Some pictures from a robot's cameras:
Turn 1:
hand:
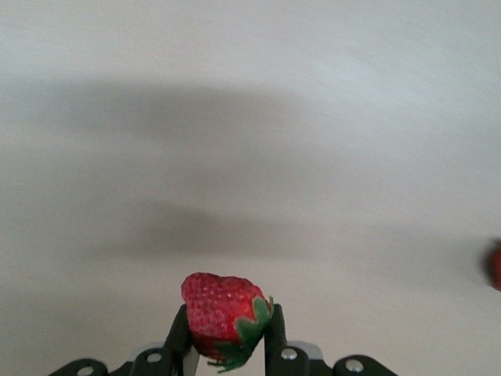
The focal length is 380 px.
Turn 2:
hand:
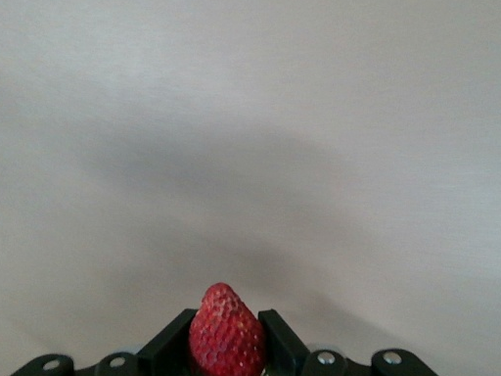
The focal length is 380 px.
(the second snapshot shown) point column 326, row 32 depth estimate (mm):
204
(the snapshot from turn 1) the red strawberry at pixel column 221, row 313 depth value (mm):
134
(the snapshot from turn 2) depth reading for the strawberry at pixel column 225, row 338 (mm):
128
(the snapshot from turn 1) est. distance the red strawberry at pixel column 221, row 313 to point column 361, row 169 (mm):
163
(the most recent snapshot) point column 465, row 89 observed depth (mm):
187
